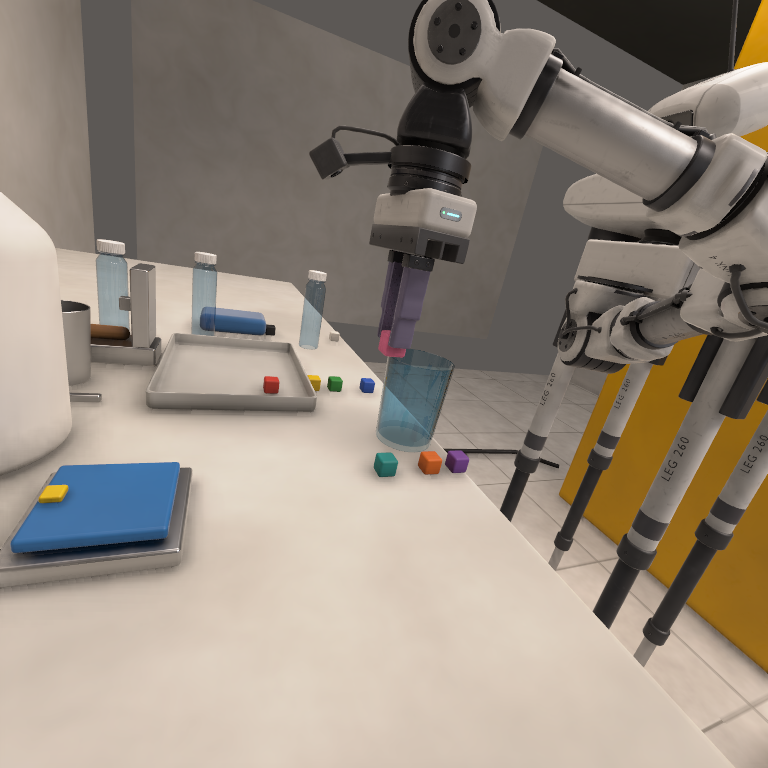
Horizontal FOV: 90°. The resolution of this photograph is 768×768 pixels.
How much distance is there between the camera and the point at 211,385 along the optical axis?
1.910 ft

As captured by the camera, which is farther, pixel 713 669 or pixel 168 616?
pixel 713 669

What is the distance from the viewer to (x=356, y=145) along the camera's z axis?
474.3 centimetres

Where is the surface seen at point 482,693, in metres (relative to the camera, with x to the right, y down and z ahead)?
(0.062, 0.196, 0.243)

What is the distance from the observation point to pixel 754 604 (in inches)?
54.99

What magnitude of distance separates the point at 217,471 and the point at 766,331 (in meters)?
0.543

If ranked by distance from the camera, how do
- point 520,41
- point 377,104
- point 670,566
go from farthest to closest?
point 377,104
point 670,566
point 520,41

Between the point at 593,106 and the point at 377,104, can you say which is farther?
the point at 377,104

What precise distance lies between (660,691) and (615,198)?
2.374 feet

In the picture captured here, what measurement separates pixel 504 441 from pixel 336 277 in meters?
3.472

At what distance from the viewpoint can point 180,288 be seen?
1224mm

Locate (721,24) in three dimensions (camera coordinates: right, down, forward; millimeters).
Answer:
(2557, -2724, 2908)

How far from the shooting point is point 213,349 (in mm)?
735

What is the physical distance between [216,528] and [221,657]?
0.112 meters

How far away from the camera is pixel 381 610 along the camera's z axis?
284mm

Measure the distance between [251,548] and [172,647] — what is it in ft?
0.287

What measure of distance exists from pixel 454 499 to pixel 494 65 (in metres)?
0.392

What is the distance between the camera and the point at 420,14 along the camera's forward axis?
27.2 centimetres

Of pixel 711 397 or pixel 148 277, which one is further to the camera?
pixel 711 397

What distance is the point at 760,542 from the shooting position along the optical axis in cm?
138.9

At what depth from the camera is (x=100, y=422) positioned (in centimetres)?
44.1

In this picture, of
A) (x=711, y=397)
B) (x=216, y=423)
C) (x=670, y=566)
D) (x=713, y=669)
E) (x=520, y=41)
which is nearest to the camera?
(x=520, y=41)

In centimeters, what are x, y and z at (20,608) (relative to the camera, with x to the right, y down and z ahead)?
(-22.5, 13.9, 23.7)
